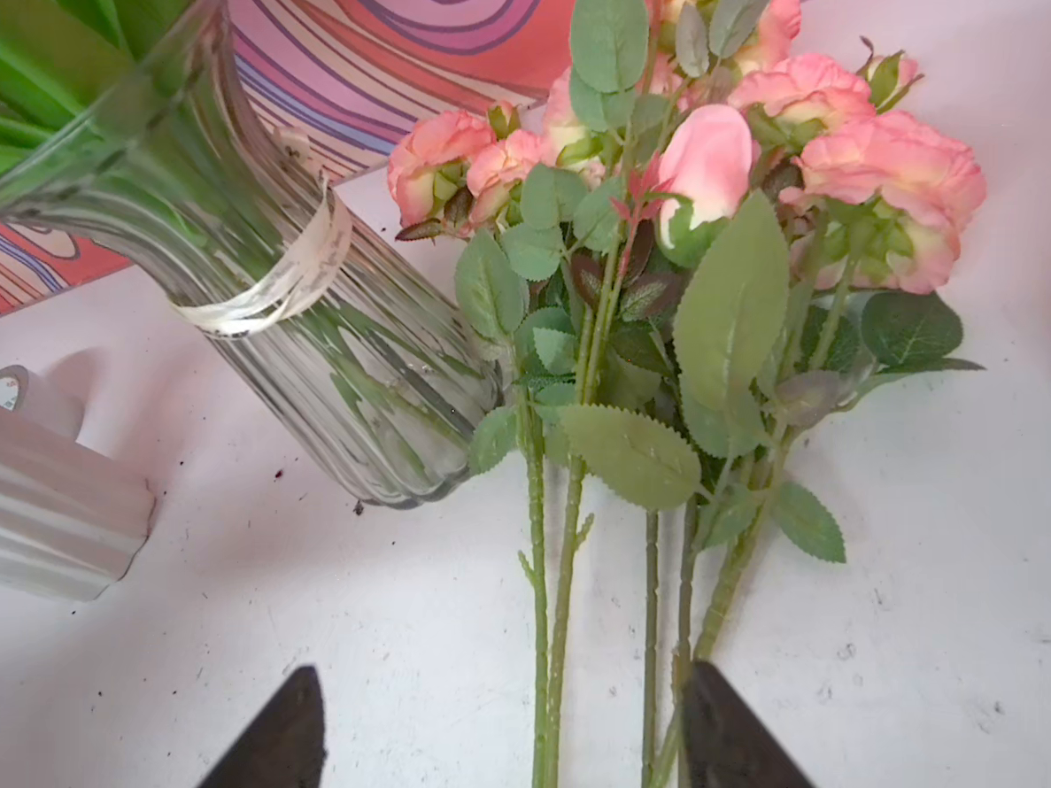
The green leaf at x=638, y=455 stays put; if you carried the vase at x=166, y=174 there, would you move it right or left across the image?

right

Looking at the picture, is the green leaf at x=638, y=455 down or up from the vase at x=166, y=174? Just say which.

down

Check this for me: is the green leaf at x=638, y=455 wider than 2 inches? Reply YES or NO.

NO

